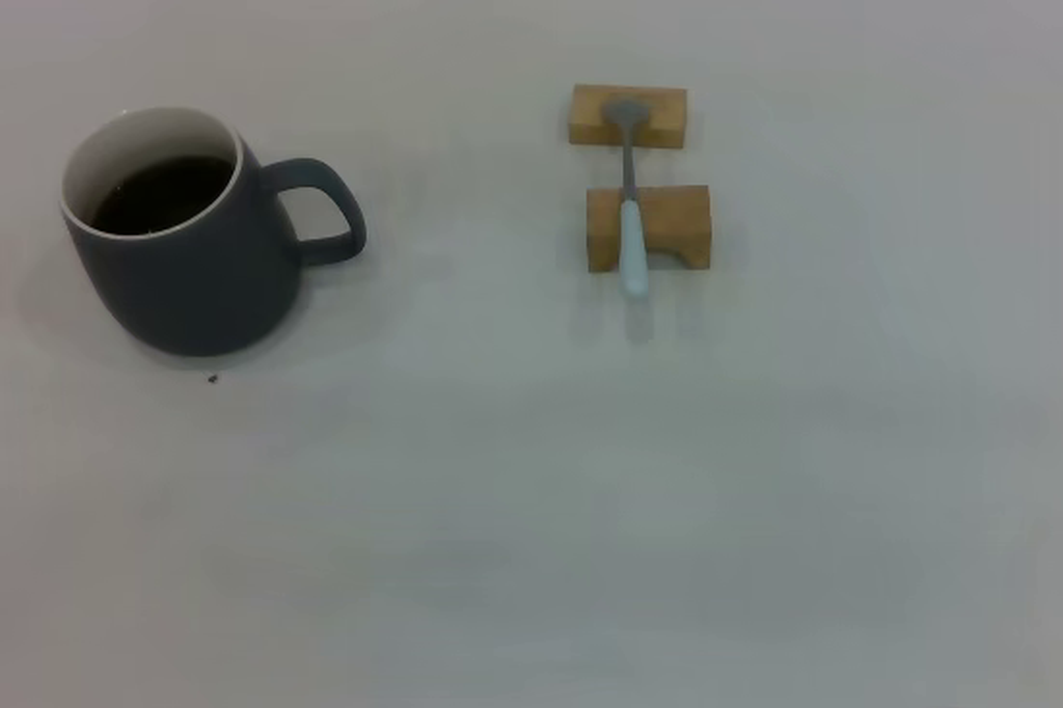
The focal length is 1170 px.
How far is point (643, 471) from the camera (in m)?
0.549
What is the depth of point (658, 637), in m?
0.511
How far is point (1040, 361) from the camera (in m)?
0.578
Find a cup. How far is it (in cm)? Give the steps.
Pixel: (184, 272)
Edge pixels: (104, 303), (258, 163)
Size in the image = √((258 - 104)² + (303 - 163)²) = 208 px
True size ≈ 9.7 cm
Distance = focal length · true size / size in the image = 1170 · 9.7 / 208 = 54.6 cm
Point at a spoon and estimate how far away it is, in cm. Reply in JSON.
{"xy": [631, 217], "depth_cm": 57.5}
